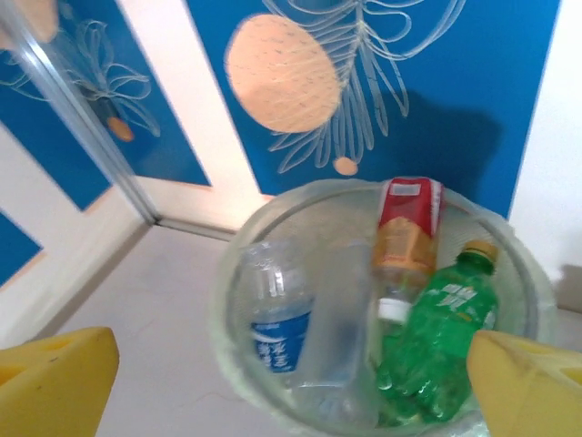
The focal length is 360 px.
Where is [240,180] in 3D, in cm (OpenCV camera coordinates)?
(-9.5, -7.3, 69.6)

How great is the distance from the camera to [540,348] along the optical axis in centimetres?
8.0

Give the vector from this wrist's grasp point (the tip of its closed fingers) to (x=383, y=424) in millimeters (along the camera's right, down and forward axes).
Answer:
(62, 105, 145)

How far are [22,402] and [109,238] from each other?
91.2cm

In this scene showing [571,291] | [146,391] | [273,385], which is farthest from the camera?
[146,391]

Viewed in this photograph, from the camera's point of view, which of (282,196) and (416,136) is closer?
(282,196)

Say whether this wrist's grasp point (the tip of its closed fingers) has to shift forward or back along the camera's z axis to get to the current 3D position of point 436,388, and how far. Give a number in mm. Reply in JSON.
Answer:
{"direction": "forward", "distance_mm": 143}

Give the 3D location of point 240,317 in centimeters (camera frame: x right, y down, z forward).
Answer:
(-4.5, 9.1, 33.1)

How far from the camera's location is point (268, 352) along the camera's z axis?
0.318m

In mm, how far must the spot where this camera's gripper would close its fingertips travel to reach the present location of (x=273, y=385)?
209

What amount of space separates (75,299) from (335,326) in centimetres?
74.0

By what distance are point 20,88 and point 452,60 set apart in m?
0.740

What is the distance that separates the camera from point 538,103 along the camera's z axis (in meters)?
0.362

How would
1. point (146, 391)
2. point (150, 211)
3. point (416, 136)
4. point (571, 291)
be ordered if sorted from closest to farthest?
point (416, 136) < point (571, 291) < point (146, 391) < point (150, 211)

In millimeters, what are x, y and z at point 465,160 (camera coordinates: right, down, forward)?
(221, -73, 446)

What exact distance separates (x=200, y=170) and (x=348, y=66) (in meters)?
0.404

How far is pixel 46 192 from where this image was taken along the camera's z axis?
0.736 meters

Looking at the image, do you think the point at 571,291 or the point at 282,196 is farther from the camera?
the point at 571,291

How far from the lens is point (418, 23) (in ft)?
1.184

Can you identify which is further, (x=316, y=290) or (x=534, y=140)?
(x=534, y=140)

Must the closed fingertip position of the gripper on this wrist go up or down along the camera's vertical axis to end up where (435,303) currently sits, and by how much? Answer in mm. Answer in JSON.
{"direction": "down", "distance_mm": 31}

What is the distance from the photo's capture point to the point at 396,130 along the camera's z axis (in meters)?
0.462

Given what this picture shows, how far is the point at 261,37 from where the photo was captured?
0.453 metres

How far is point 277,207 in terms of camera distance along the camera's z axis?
397 mm

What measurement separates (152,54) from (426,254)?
0.510 meters

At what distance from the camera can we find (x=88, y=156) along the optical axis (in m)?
0.800

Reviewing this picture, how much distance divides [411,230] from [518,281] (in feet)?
0.299
